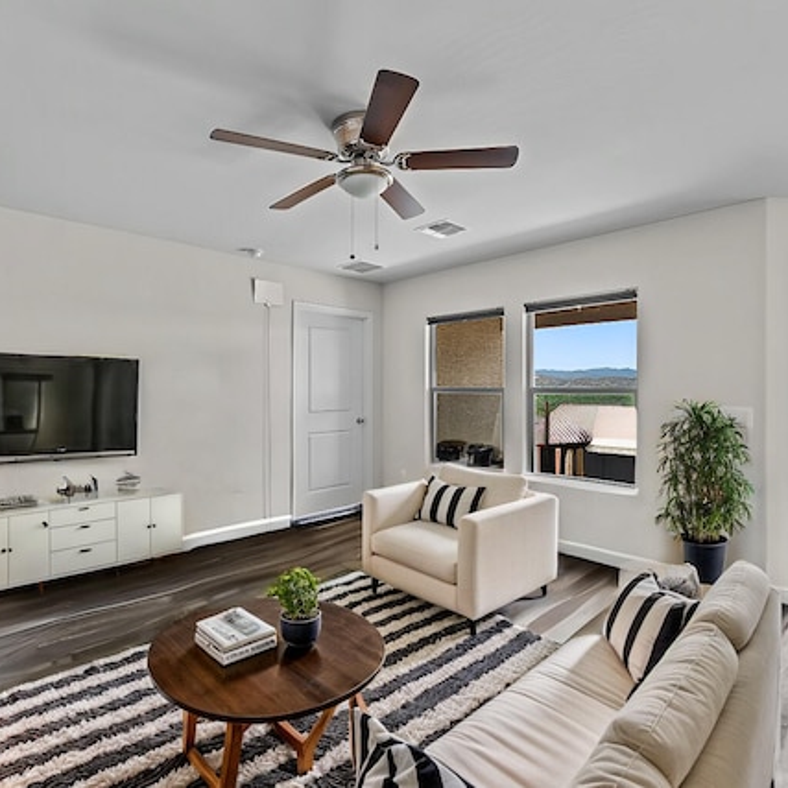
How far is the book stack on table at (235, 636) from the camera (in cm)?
188.9
